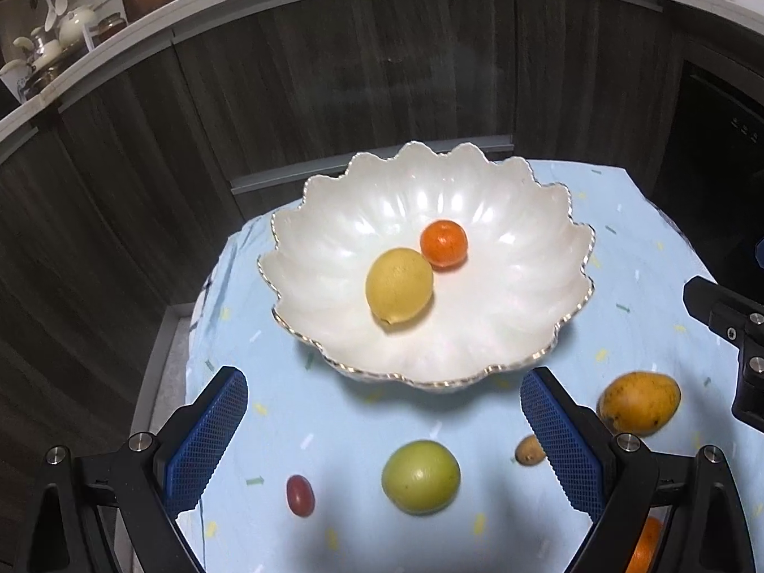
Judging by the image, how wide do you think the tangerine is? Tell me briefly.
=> Close to 0.044 metres.
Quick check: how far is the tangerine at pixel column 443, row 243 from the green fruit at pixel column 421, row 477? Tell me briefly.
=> Close to 0.199 metres.
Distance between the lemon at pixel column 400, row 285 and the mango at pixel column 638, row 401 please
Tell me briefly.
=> Roughly 0.201 metres.
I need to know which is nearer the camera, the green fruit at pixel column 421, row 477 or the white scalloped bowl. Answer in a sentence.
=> The green fruit is the nearer one.
